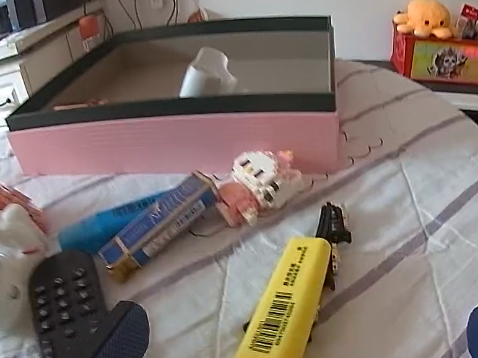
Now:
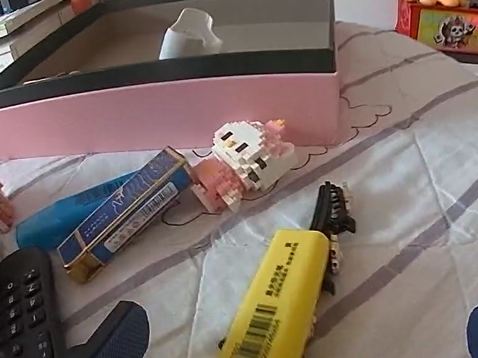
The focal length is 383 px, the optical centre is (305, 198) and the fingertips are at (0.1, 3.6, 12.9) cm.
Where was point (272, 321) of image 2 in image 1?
[288, 303]
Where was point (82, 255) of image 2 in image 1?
[123, 258]
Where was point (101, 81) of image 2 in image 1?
[128, 111]
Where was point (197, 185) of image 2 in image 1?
[221, 203]
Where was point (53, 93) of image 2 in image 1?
[82, 119]
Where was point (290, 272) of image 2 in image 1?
[302, 269]
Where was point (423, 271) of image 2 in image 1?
[405, 273]
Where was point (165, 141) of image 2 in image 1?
[189, 165]
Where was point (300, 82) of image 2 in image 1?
[306, 120]
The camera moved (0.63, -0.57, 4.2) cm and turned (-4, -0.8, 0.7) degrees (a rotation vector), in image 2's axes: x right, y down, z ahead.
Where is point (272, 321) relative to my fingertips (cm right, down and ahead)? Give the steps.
Same point in image 1: (288, 303)
Lens distortion: small
Without the rotation = (288, 303) rotated by (4, 0.8, -0.7) degrees = (295, 275)
Disparity in y = 275 - 321 = -46 px
Pixels from centre = 275 - 198 = 77 px
Depth = (focal length · move down - pixels from centre · move ahead) / disparity = (383 · (-0.57) - 77 · 4.2) / (-46) = (-218.31 - 323.4) / (-46) = -541.71 / (-46) = 11.8 cm
Right of the camera = (x - centre x) · depth / focal length = (272 - 305) · 11.8 / 383 = -1.0 cm
Down from the camera = (y - centre y) · depth / focal length = (321 - 198) · 11.8 / 383 = 3.8 cm
From the fingertips = (right, down, depth) - fingertips = (-1.0, 3.8, 11.8) - (0.1, 3.6, 12.9) = (-1.1, 0.2, -1.1) cm
Would the fingertips close on that exact spot? yes
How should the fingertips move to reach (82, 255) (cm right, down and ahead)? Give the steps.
Same point in image 1: (123, 258)
Lens distortion: too large to triangulate
Depth by eye ≈ 15.3 cm
Right of the camera ≈ -10.3 cm
Down from the camera ≈ 2.6 cm
From the fingertips = (right, down, depth) - fingertips = (-10.3, 2.6, 15.3) - (0.1, 3.6, 12.9) = (-10.4, -1.0, 2.4) cm
Would the fingertips close on that exact spot? no
